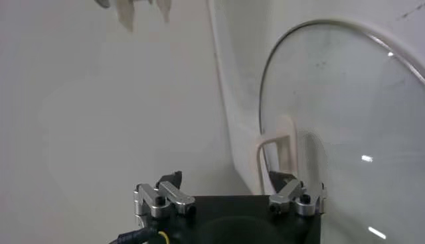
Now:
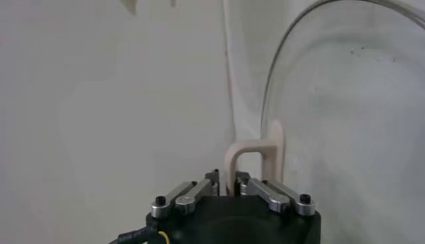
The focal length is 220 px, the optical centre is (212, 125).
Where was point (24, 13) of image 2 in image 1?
[19, 27]
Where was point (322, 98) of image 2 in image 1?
[301, 98]
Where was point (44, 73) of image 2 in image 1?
[42, 84]
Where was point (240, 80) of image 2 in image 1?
[230, 80]
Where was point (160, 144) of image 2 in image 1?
[158, 145]
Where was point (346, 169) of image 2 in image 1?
[323, 156]
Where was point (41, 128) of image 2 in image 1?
[42, 137]
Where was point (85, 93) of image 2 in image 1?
[84, 100]
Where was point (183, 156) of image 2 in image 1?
[181, 154]
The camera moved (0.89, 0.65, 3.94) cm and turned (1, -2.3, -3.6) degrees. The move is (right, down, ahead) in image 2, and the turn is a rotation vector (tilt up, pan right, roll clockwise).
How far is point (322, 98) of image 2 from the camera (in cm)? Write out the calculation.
Same point in image 1: (301, 98)
Lens distortion: small
Corrected for the turn = (301, 98) rotated by (-1, 2.3, 3.6) degrees = (313, 107)
Disparity in x = 313 - 322 = -9 px, too small to triangulate
Estimated depth ≈ 21.7 cm
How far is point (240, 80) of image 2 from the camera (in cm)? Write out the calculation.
Same point in image 1: (230, 80)
Lens distortion: small
Corrected for the turn = (230, 80) rotated by (-1, 2.3, 3.6) degrees = (242, 85)
Disparity in y = 85 - 80 = 5 px, too small to triangulate
Estimated depth ≈ 51.6 cm
